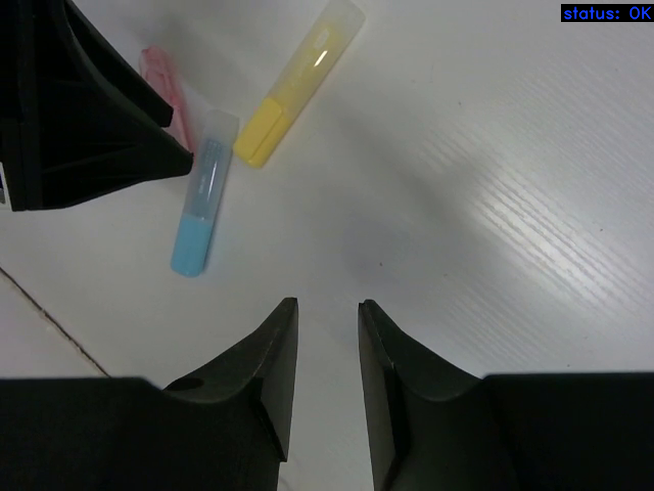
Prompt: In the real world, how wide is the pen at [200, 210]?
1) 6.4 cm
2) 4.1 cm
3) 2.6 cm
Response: 3

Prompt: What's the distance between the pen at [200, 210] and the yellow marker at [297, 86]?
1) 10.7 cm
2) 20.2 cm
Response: 1

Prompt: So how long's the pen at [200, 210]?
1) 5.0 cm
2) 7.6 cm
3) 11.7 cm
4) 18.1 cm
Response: 3

